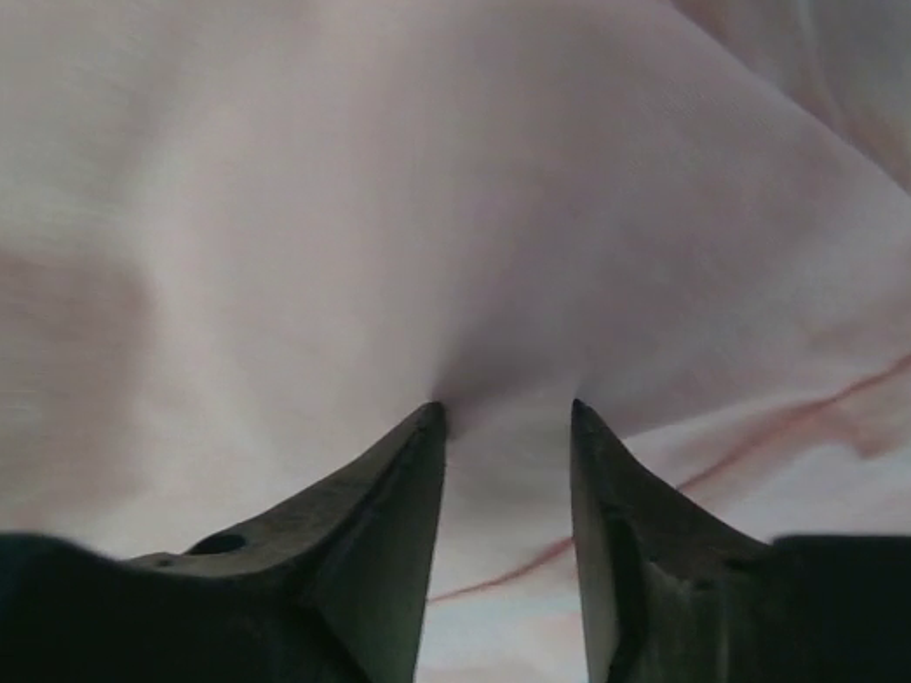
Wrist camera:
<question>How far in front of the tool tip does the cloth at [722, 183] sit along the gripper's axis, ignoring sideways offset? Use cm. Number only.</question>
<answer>2</answer>
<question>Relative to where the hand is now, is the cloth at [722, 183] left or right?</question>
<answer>right</answer>
